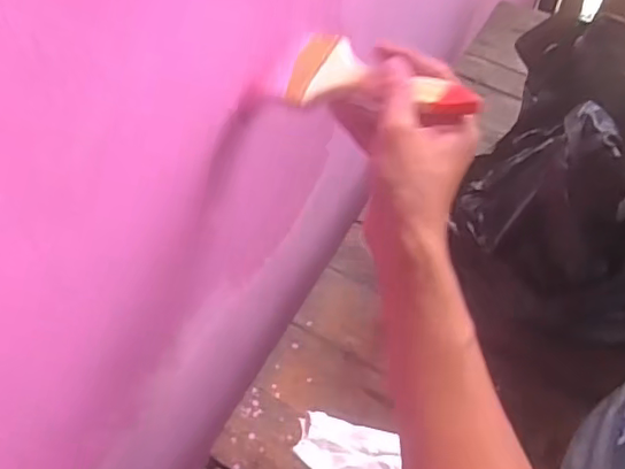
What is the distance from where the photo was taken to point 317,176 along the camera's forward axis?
673 millimetres

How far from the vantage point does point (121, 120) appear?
366 millimetres

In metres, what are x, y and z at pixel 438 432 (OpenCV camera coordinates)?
(0.064, 0.102, 0.349)

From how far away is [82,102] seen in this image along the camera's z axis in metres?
0.334

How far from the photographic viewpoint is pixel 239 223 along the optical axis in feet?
1.877

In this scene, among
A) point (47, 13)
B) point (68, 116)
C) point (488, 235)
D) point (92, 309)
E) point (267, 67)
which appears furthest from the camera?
point (488, 235)

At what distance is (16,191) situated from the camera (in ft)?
1.055

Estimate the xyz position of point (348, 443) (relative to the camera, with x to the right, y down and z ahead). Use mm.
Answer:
(27, 157, 509)

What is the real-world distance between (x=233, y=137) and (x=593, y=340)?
315 millimetres

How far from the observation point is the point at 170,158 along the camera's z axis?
1.384ft

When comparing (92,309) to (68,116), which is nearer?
(68,116)

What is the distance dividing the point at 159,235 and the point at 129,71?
13.4 centimetres

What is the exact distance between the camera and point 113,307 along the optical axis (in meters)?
0.448

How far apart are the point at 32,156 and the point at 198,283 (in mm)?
251

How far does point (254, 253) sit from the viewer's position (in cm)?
63.4

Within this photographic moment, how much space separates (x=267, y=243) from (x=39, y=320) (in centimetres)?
29.1

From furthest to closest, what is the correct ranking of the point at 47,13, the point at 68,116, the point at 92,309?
1. the point at 92,309
2. the point at 68,116
3. the point at 47,13

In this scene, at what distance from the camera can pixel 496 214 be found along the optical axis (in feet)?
2.011

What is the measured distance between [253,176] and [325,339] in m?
0.180

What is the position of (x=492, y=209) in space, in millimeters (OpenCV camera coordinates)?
(161, -22, 614)

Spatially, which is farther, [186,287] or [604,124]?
[186,287]

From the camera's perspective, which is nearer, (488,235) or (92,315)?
(92,315)
